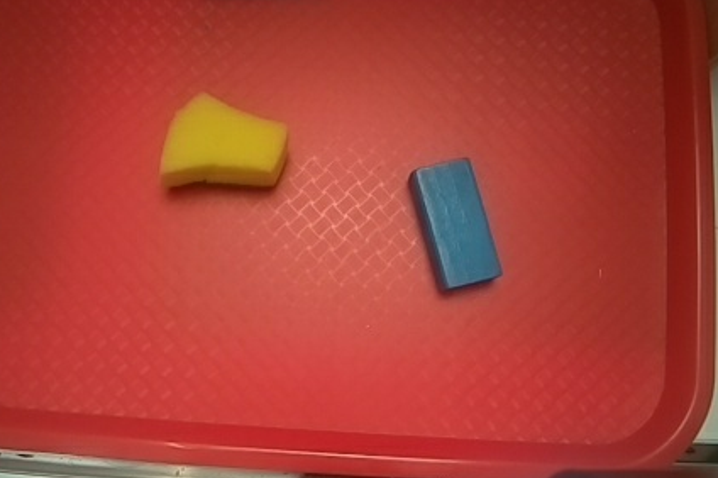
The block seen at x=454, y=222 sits 271 mm from the camera.
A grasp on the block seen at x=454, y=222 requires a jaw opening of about 32 mm.
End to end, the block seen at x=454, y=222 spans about 62 mm.
